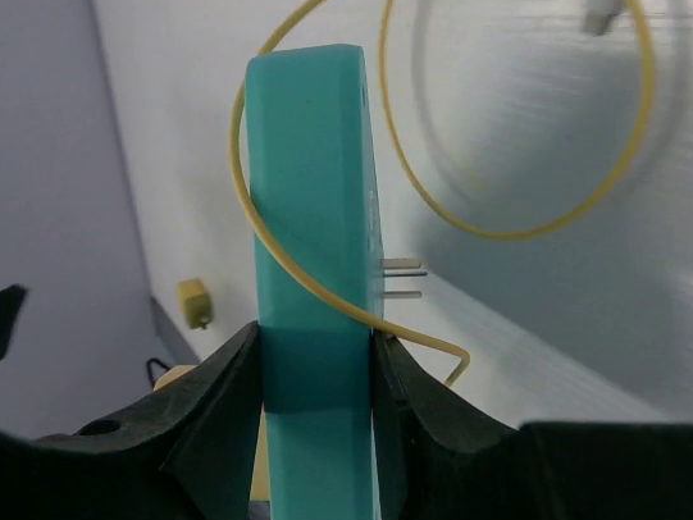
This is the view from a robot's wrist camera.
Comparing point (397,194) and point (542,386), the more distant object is point (397,194).
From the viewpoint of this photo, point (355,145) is 124 millimeters away.
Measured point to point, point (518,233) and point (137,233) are 737 millimeters apart.
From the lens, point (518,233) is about 195 millimeters away.
